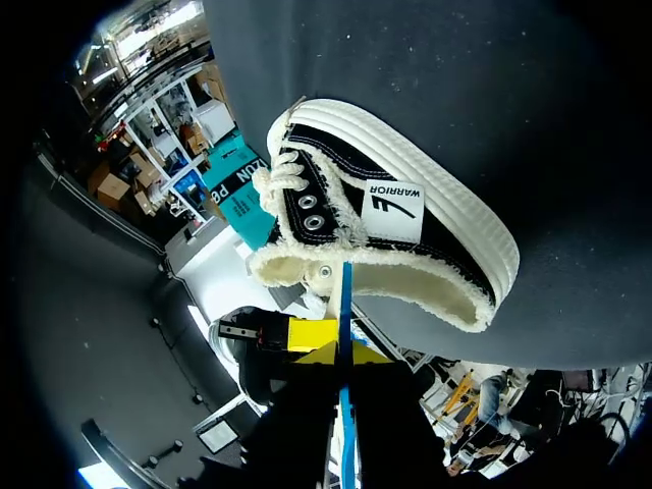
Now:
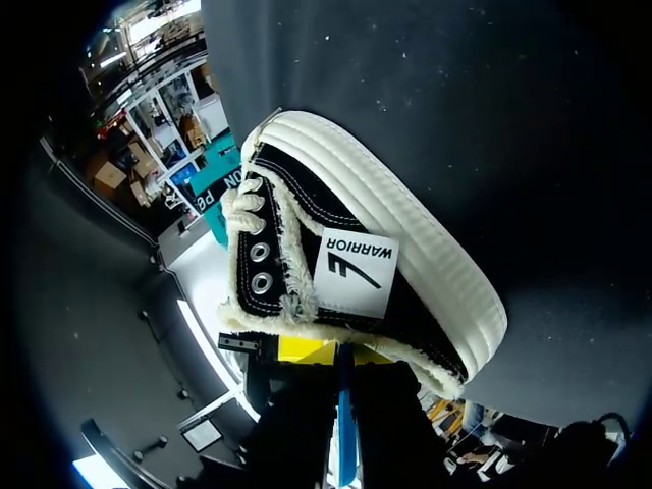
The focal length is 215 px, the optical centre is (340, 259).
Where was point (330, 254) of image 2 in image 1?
[373, 196]
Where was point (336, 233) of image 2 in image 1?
[376, 182]
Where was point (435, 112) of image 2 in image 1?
[438, 90]
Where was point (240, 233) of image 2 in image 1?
[285, 190]
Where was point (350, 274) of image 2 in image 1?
[391, 209]
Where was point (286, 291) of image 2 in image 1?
[338, 226]
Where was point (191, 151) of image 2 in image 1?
[192, 158]
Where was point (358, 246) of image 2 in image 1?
[394, 189]
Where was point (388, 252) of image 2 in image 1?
[417, 193]
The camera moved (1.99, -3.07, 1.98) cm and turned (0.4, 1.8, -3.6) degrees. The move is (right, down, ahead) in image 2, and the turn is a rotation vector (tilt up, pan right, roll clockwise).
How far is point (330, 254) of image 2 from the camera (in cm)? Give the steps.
In image 1: (373, 196)
Lens distortion: small
Without the rotation = (373, 196) rotated by (-0.4, -1.8, 3.6) degrees = (370, 200)
Disparity in y = 200 − 254 = -54 px
Pixels from centre = 200 − 259 = -59 px
Depth = (focal length × move down − pixels from centre × move ahead) / disparity = (215 × (-3.07) − (-59) × 1.98) / (-54) = (-660.05 − (-116.82)) / (-54) = -543.23 / (-54) = 10.1 cm
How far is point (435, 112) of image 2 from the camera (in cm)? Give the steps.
In image 1: (438, 90)
Lens distortion: too large to triangulate
Estimated depth ≈ 6.2 cm
